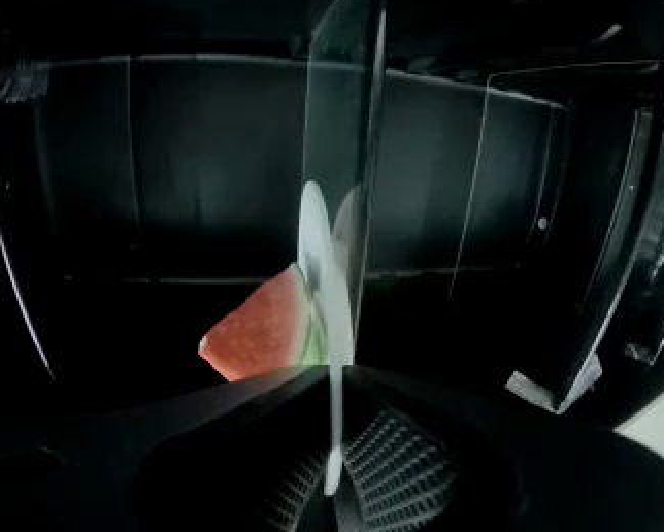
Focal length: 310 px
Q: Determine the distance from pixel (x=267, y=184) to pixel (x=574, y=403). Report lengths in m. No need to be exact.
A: ~0.41m
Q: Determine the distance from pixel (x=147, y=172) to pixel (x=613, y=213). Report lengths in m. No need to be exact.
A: ~0.57m
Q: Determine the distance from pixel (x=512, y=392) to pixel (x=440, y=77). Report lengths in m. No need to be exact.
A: ~0.35m
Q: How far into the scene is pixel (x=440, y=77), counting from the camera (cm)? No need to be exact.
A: ~31cm
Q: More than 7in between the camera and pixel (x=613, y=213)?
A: Yes
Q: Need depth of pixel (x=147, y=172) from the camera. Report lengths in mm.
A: ~317mm
